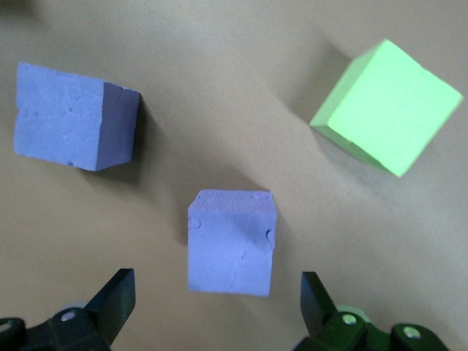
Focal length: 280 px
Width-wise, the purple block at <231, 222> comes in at 58 mm.
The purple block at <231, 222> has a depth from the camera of 189 mm.
